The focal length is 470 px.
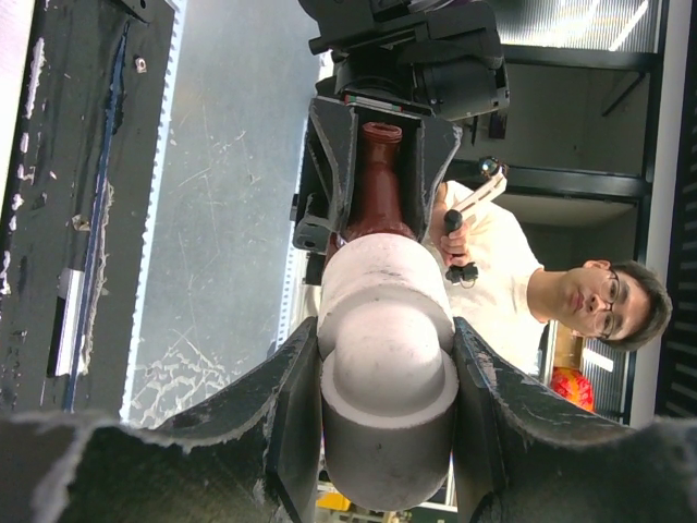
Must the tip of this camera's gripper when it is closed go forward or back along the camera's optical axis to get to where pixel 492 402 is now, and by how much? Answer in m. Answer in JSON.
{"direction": "back", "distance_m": 0.068}

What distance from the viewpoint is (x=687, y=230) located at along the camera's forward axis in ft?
10.925

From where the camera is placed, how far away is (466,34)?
0.296 metres

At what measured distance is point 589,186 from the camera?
146.50 inches

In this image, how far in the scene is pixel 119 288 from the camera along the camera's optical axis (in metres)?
0.368

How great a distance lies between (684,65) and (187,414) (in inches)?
180.78

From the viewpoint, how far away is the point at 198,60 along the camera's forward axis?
1.447 ft

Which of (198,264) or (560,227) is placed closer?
(198,264)

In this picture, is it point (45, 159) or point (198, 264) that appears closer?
point (45, 159)

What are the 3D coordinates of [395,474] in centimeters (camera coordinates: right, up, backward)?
(1.1, -4.8, -10.4)

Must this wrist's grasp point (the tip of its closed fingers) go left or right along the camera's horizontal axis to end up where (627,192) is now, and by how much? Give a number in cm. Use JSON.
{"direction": "right", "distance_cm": 227.8}

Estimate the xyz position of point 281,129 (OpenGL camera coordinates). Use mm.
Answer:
(-89, 179, -650)

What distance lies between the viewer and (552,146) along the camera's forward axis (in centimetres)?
438.9

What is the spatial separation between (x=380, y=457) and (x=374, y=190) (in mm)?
127

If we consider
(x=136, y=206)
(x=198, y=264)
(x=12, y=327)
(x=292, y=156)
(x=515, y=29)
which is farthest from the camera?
(x=515, y=29)

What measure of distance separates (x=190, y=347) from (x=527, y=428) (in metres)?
0.457

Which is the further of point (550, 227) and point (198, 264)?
point (550, 227)

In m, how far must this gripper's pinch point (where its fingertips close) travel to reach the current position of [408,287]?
0.034

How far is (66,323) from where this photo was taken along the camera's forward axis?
326 millimetres

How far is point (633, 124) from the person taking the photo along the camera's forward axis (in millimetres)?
3811

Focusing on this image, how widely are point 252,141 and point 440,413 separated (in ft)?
1.690

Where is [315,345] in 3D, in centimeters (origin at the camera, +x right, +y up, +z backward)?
(-0.8, -2.1, -12.0)

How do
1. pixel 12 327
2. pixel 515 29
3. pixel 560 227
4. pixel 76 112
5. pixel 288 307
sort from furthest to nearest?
pixel 560 227 → pixel 515 29 → pixel 288 307 → pixel 76 112 → pixel 12 327

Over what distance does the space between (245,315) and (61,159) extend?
0.325 metres

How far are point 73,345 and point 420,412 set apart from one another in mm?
306

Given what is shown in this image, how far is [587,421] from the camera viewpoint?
67mm

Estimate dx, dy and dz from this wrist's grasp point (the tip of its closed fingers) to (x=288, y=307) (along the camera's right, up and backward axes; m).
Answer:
(-0.105, -0.054, -0.604)
